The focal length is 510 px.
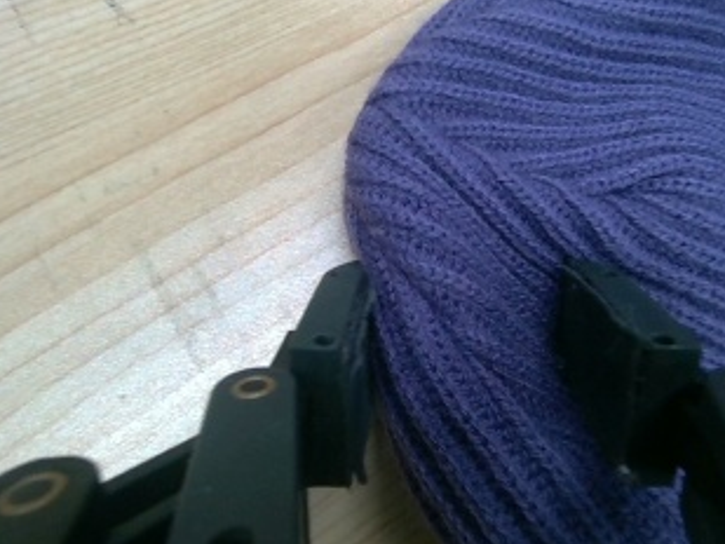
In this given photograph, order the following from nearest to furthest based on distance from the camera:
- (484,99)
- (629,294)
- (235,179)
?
1. (629,294)
2. (484,99)
3. (235,179)

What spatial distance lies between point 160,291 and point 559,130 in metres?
0.093

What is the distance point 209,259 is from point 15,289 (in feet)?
0.136

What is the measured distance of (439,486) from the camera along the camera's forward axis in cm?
8.2

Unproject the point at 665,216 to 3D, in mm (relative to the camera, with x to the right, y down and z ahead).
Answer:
(57, -10, 90)

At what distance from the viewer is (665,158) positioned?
0.094 meters

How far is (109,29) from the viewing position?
13.4 centimetres

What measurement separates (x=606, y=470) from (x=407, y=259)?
0.048 meters

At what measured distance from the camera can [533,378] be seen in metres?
0.084

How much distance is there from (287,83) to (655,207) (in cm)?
9.1

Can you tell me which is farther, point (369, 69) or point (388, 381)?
point (369, 69)

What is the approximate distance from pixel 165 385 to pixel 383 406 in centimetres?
5.1

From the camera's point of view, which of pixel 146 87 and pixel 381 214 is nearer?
pixel 381 214

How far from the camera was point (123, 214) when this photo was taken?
0.402ft

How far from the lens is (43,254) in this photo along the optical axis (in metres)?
0.121

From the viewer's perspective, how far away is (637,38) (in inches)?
4.22

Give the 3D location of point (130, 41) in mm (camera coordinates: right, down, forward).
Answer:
(-57, -58, 133)

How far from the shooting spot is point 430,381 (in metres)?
0.084

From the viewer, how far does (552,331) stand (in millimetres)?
88

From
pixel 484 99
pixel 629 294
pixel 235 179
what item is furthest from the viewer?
pixel 235 179

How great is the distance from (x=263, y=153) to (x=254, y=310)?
3.8 cm

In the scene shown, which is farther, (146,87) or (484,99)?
(146,87)

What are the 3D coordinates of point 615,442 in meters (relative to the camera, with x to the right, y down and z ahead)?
(0.037, 0.025, 0.071)
